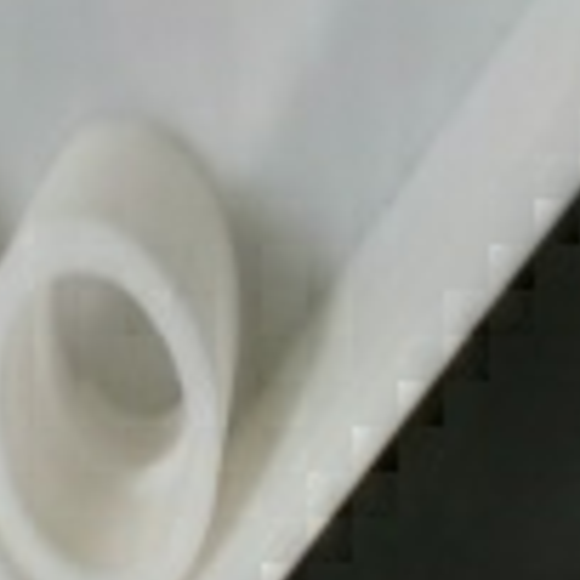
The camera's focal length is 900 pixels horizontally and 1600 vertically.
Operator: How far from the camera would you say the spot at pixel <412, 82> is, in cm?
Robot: Looks like 13.1 cm.
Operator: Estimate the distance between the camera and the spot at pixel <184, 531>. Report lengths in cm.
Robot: 11.5 cm or so.
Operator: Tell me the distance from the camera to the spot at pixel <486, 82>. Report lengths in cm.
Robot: The spot at pixel <486, 82> sits about 12.8 cm away.
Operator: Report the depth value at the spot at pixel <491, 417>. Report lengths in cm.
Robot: It's roughly 14.3 cm from the lens.
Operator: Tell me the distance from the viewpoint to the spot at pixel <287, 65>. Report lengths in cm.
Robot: The camera is 13.0 cm from the spot at pixel <287, 65>.
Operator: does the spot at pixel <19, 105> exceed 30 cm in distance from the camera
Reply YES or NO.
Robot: NO
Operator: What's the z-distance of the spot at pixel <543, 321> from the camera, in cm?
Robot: The camera is 13.9 cm from the spot at pixel <543, 321>.
